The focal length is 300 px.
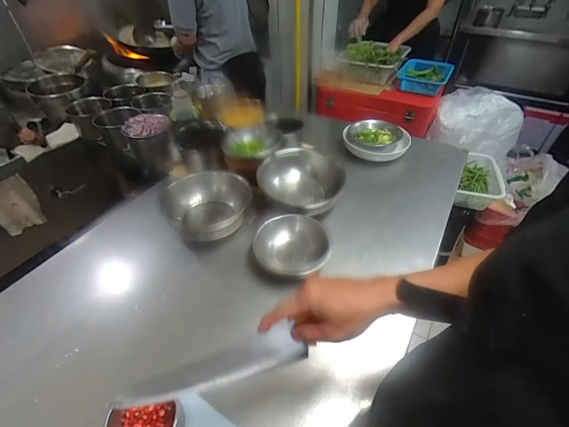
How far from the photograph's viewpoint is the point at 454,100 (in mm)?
1594

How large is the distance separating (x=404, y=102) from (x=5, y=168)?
70.49 inches

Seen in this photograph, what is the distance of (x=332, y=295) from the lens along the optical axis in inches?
14.40

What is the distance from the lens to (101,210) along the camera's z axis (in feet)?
5.067

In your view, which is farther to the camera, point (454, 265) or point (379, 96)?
point (379, 96)

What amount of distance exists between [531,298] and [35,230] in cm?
168.2

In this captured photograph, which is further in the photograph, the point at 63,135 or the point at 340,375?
the point at 63,135

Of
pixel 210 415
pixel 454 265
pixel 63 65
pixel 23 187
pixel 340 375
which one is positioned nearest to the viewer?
pixel 454 265

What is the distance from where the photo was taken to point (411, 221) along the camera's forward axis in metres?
0.814

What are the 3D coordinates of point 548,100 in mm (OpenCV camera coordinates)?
(1635, -698, 1875)

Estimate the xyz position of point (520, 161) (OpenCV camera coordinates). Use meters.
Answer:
(1.242, -0.276, 1.598)

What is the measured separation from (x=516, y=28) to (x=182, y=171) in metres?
2.268

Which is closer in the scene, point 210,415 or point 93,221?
point 210,415

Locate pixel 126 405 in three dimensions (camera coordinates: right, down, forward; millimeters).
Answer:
(-188, 228, 359)

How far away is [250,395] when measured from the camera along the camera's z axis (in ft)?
1.745

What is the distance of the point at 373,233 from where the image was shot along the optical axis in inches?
30.85

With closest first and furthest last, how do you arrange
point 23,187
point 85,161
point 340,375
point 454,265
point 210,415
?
point 454,265, point 210,415, point 340,375, point 23,187, point 85,161

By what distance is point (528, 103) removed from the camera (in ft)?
6.091

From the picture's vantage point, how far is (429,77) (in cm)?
155.7

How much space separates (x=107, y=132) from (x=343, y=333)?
1.179 m

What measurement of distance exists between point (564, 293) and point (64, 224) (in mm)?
1753

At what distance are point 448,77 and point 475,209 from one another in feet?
2.206

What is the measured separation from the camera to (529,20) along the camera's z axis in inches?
74.84
